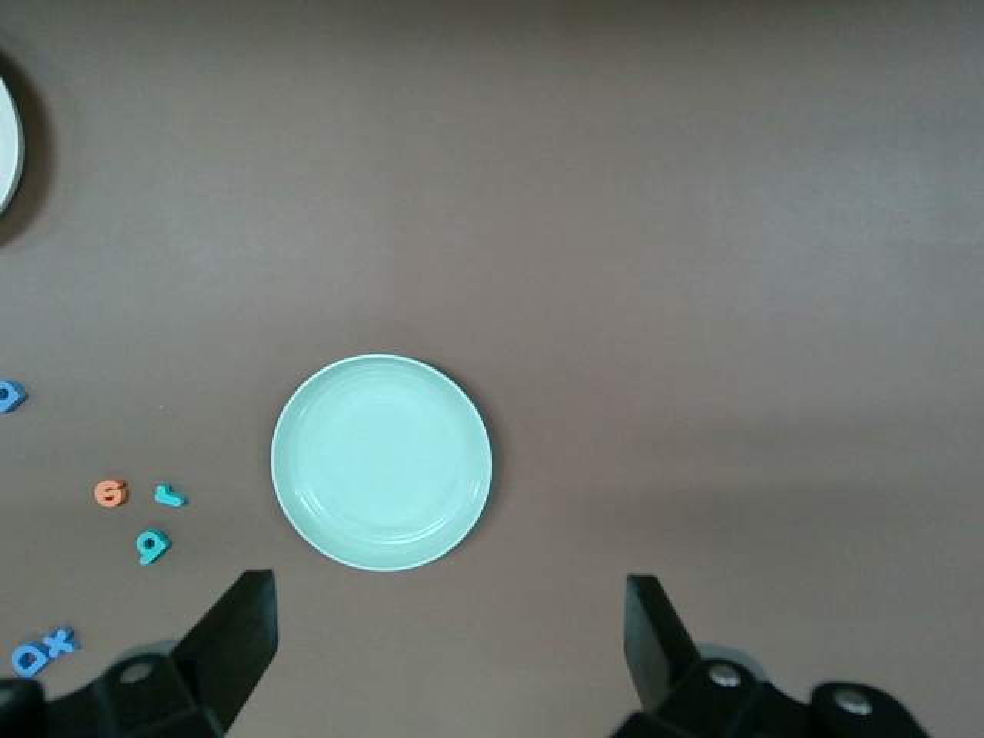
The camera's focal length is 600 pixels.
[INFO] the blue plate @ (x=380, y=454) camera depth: 55.0 cm.
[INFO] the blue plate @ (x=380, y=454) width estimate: 19.8 cm.
